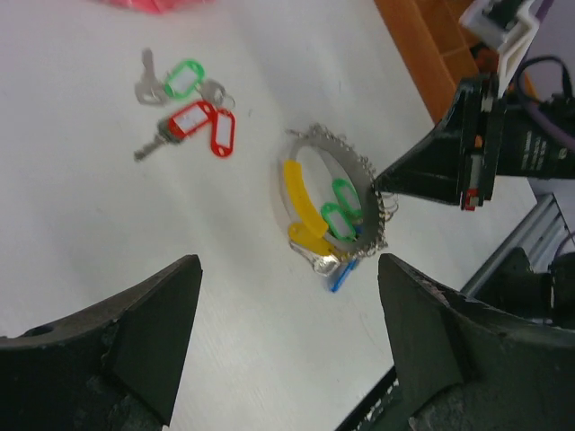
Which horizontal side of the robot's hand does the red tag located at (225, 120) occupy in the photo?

Left.

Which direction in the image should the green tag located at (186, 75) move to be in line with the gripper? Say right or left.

Right.

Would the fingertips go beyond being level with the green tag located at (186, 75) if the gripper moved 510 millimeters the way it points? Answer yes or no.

Yes.

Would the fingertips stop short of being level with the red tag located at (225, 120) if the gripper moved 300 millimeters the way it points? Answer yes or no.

No.

